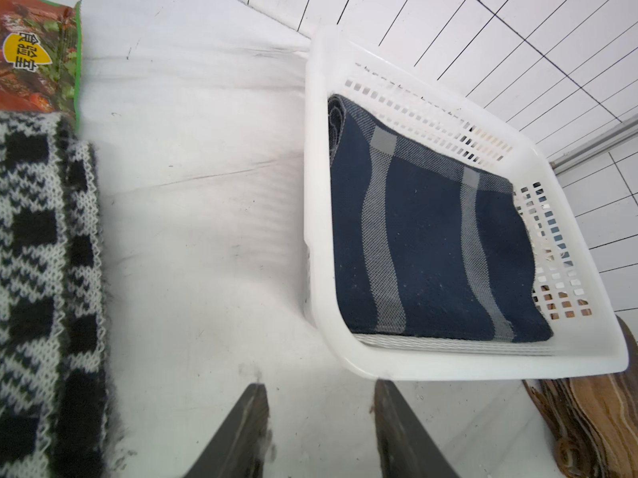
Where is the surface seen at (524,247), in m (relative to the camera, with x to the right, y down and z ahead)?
(0.255, 0.010, 0.345)

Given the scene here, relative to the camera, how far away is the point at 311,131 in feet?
0.586

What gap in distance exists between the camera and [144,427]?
160 millimetres

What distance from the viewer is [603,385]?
38.8 centimetres

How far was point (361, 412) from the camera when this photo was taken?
235 mm

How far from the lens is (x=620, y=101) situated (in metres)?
0.561

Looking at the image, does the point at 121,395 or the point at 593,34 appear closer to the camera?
the point at 121,395

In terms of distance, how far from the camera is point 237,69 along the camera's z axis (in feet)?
0.992

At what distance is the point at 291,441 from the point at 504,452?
0.256 m

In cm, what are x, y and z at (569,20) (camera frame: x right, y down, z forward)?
(38.5, -31.8, 42.9)

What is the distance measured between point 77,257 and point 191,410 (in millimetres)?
114

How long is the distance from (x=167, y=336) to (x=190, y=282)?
38mm

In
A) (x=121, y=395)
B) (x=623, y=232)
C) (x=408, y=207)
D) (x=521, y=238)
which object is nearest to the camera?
(x=121, y=395)

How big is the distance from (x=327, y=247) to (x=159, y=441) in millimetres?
153

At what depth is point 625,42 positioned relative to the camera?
46.1 centimetres

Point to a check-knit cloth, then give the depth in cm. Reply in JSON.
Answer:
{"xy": [0, 256], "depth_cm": 12.6}

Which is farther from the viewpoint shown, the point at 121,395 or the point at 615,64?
the point at 615,64

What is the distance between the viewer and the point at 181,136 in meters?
0.237
